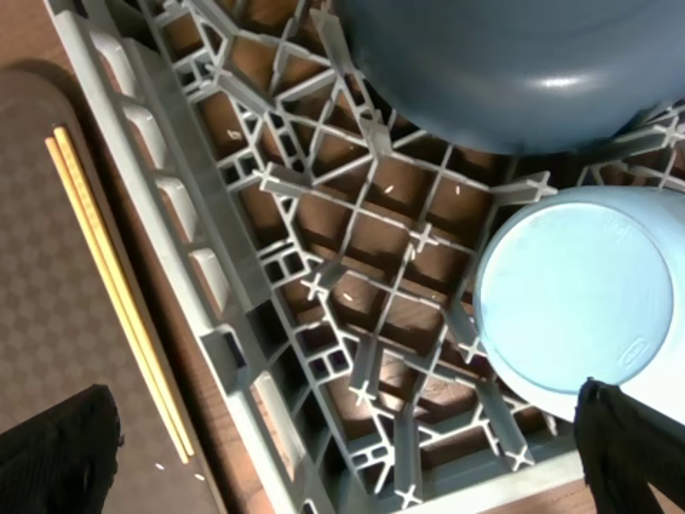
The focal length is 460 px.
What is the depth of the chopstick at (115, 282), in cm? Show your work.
Real span ≈ 24.1 cm
Edges: (54, 133), (188, 458)
Apparent span = √((188 - 54)² + (458 - 133)²) = 352 px
Depth = focal length × real span / apparent span = 460 × 24.1 / 352 = 31.5 cm
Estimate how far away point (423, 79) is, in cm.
20.3
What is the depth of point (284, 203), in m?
0.289
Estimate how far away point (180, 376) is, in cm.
32.1
